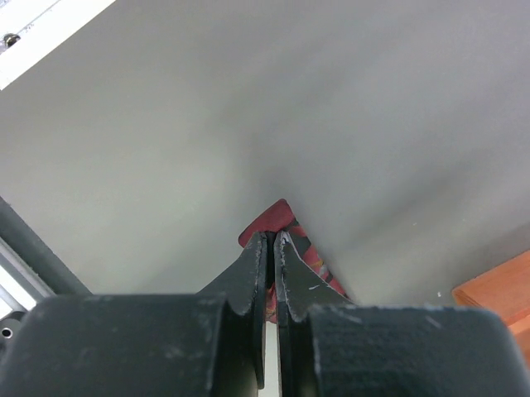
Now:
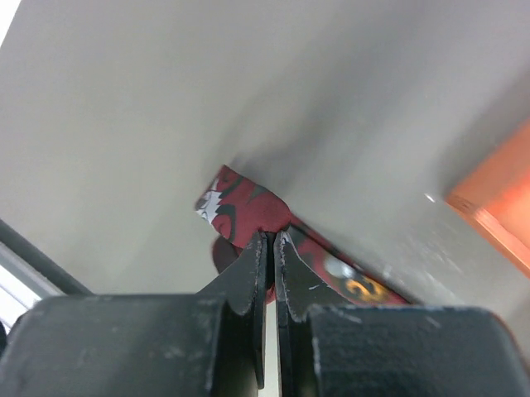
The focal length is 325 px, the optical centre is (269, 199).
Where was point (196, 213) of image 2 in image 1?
hidden
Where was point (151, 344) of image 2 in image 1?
on the gripper
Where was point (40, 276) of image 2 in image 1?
[39, 277]
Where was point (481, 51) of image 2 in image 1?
[509, 202]
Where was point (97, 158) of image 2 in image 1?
[159, 180]
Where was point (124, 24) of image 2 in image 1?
[239, 65]
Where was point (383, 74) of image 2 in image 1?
[441, 195]
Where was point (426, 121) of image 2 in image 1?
[457, 239]
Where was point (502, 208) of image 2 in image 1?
hidden
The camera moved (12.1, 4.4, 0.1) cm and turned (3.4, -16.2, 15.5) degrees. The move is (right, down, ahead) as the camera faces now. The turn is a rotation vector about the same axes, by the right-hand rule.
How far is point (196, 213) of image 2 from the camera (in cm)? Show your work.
Same point in image 1: hidden, so can't triangulate
Depth ≈ 24.0 cm
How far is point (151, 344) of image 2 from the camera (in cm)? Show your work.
Same point in image 1: it moves with the camera, so can't triangulate
Depth ≈ 3.1 cm
